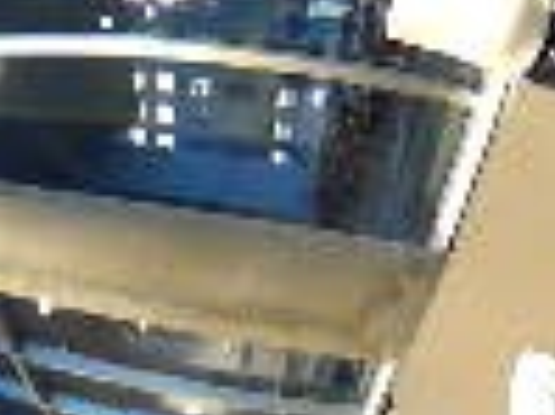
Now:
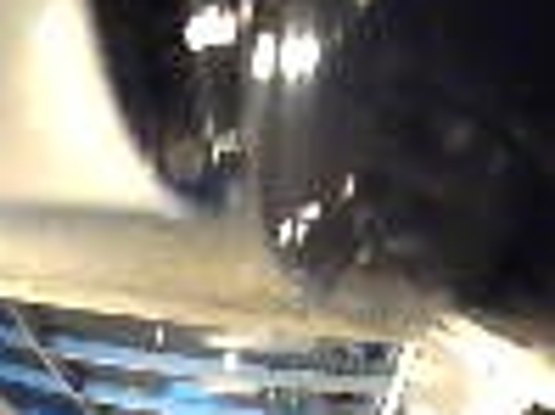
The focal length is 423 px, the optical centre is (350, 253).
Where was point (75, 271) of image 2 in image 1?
[69, 267]
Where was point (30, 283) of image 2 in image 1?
[21, 277]
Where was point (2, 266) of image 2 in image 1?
out of view
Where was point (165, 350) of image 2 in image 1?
[136, 366]
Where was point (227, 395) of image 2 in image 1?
out of view
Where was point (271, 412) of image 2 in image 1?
out of view
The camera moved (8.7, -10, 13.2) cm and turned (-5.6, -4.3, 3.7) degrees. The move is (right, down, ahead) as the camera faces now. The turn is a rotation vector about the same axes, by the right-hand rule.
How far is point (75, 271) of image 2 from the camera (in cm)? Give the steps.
Same point in image 1: (69, 267)
Lens distortion: too large to triangulate
Depth by eye ≈ 166.7 cm
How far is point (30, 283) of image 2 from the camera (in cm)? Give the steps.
Same point in image 1: (21, 277)
Lens distortion: too large to triangulate
Depth by eye ≈ 170.8 cm
